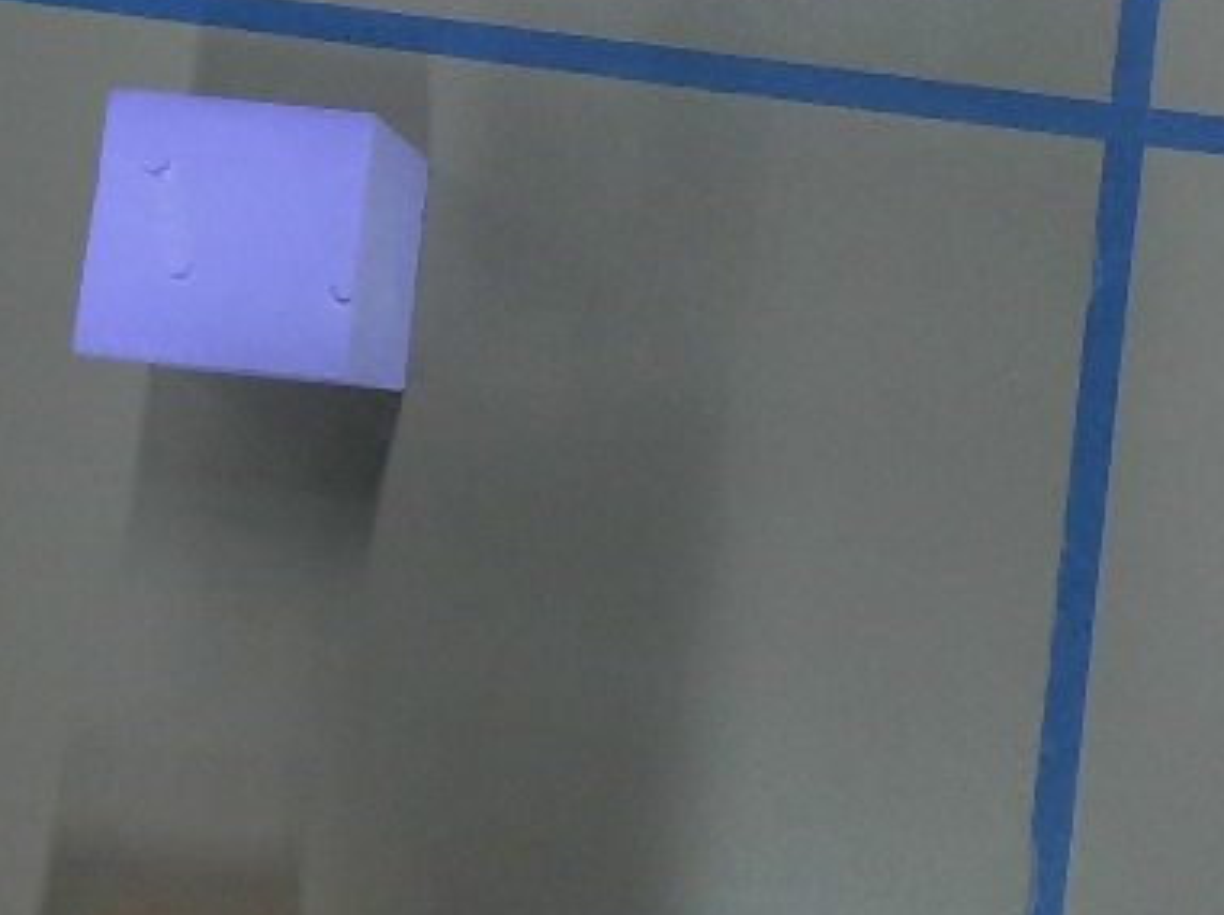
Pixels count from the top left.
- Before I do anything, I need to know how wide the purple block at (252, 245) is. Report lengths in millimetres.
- about 80 millimetres
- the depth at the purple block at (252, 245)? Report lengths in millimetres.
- about 329 millimetres
